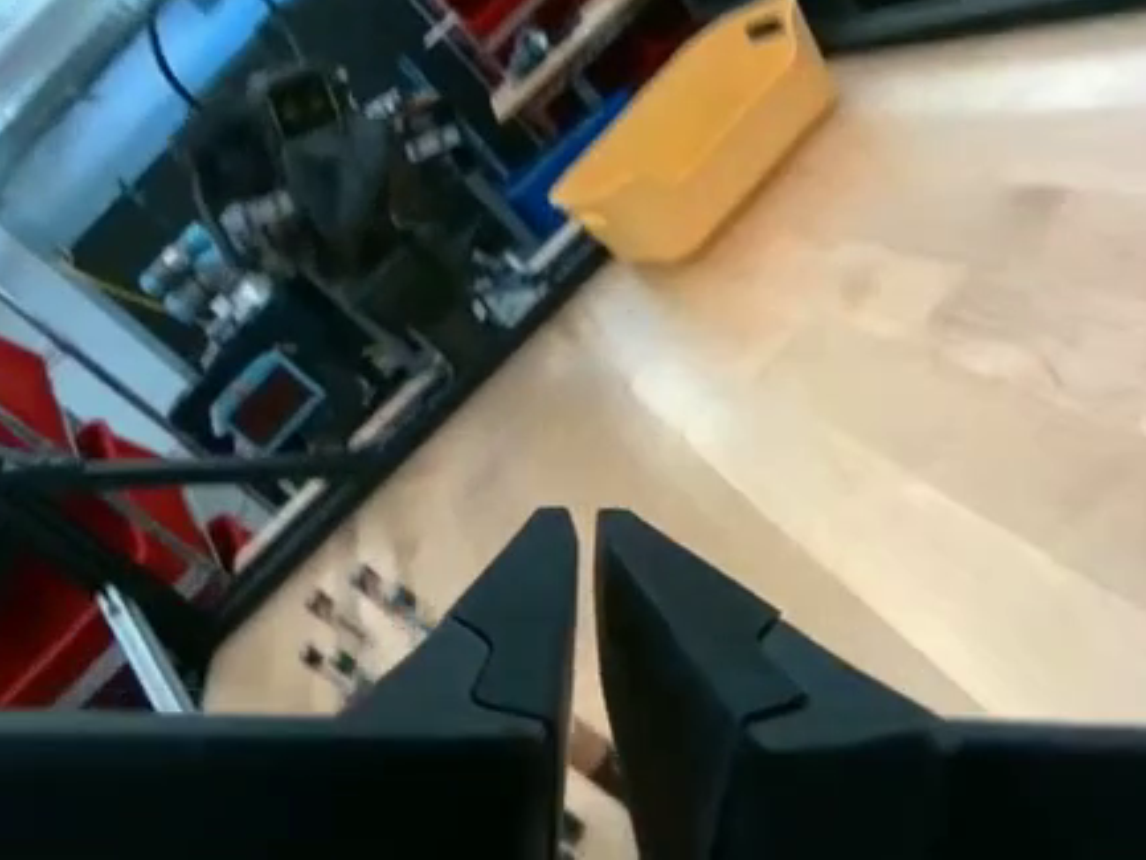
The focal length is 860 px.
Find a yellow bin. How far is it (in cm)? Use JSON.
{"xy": [686, 120], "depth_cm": 69.8}
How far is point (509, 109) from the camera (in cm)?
305.9
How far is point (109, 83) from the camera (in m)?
4.119
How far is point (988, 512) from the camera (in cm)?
27.7
